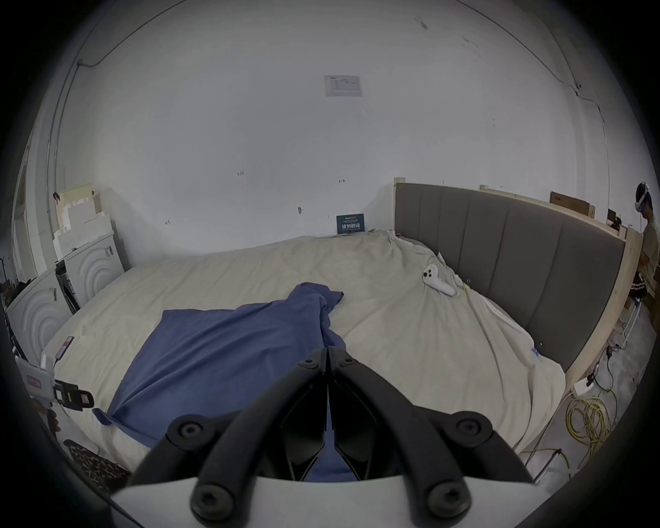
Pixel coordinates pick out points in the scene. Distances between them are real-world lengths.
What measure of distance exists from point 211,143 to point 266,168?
41.7 centimetres

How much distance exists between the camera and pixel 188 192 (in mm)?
1008

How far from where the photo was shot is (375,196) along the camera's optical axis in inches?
46.23

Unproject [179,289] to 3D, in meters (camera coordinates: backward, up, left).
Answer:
(-0.674, -0.107, 0.648)

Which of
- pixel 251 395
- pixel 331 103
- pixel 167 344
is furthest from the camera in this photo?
pixel 331 103

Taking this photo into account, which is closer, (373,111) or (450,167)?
(373,111)

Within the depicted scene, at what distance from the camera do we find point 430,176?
1144 mm

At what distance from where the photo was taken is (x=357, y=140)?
1.02 m

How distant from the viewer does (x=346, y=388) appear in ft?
0.24

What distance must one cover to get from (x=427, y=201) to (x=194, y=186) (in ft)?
4.39

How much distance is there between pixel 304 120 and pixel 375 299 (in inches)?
42.09

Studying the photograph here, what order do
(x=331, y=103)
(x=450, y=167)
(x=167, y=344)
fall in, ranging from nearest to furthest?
(x=167, y=344) < (x=331, y=103) < (x=450, y=167)

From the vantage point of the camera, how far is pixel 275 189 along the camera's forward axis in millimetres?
1092

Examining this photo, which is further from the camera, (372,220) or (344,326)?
(372,220)

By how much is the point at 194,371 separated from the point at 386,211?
1261mm

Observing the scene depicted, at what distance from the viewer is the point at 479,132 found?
1.00 metres

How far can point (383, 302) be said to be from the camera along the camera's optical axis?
0.52 meters

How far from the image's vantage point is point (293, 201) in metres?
1.14

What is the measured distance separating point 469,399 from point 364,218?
1.13m

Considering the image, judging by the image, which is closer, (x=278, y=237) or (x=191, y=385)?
(x=191, y=385)

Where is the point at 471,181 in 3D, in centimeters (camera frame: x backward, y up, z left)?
(-116.8, 64.2, -109.6)

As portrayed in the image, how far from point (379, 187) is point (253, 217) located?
81.2cm

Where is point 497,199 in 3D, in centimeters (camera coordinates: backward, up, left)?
(-37.1, 17.0, -44.1)
